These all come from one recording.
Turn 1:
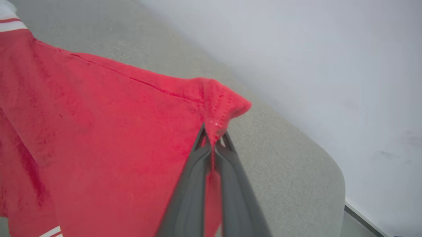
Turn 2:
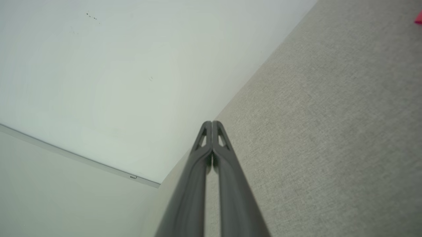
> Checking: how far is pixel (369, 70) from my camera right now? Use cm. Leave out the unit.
16.5
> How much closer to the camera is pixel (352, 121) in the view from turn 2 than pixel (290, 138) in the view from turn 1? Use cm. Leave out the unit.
24.3
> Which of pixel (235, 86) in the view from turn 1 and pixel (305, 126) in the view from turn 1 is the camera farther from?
pixel (305, 126) in the view from turn 1
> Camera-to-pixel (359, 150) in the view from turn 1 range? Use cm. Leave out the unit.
50.9
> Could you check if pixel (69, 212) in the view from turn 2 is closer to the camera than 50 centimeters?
No
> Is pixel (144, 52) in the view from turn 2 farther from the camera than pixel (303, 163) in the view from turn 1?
Yes
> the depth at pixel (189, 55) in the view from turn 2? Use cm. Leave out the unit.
57.2
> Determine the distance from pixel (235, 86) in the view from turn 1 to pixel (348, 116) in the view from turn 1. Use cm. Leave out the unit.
34.8
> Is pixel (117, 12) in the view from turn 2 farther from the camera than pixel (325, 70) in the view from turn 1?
Yes
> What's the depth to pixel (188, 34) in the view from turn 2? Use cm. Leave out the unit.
53.3
